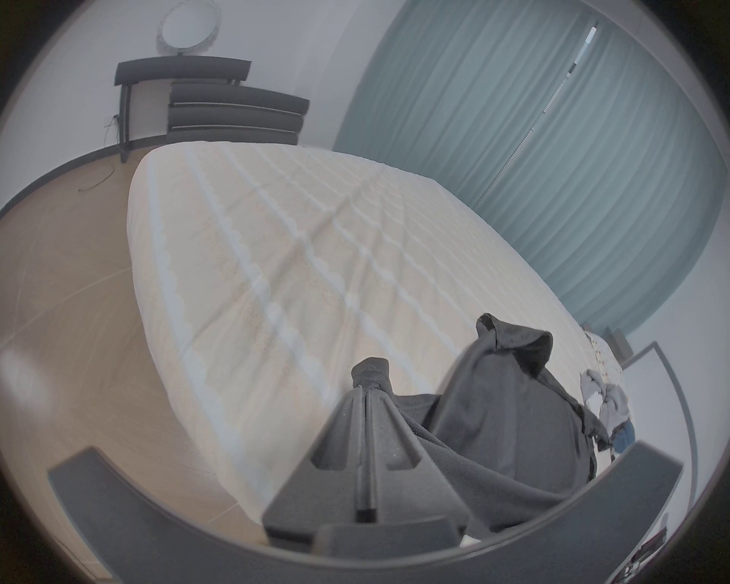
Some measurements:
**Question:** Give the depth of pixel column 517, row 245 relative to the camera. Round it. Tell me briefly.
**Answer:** Close to 125 cm.

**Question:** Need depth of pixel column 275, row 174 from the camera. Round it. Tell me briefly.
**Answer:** Depth: 31 cm.

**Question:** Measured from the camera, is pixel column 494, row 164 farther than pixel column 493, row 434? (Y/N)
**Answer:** Y

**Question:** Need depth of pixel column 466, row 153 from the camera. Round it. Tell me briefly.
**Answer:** Estimated at 121 cm.

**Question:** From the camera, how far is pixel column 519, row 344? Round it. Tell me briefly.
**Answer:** About 22 cm from the camera.

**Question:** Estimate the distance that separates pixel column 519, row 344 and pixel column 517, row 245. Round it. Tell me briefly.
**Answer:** My estimate is 146 cm.

